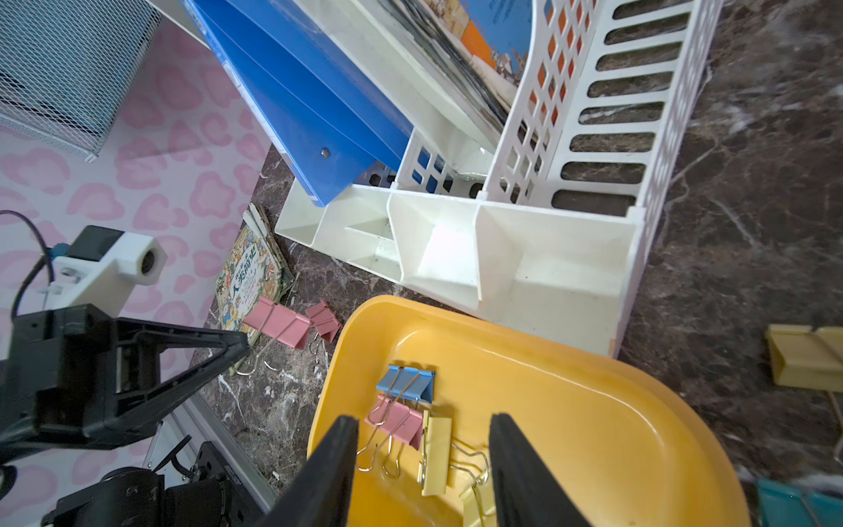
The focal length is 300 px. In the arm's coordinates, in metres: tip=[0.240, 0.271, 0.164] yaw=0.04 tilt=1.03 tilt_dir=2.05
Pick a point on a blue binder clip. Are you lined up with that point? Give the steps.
Blue binder clip: pixel (408, 383)
Going straight down, the gripper lands at: (544, 419)
Gap right in the image: about -0.109 m
Gap up in the image: about 0.024 m
Image right, in the arm's axes = (cos(yaw), sin(yaw)) = (cos(0.04), sin(0.04)) = (0.999, 0.040)
Image up, in the arm's axes = (-sin(yaw), cos(yaw)) = (-0.040, 0.999)
Move = gap right * image right + gap up * image up = -0.109 * (0.999, 0.040) + 0.024 * (-0.040, 0.999) = (-0.110, 0.020) m
New position = tip + move = (0.240, 0.271) + (-0.110, 0.020) = (0.130, 0.291) m
Distance to move = sqrt((-0.110)^2 + 0.020^2) = 0.112 m
Lined up (within 0.02 m)? 0.112 >= 0.02, so no
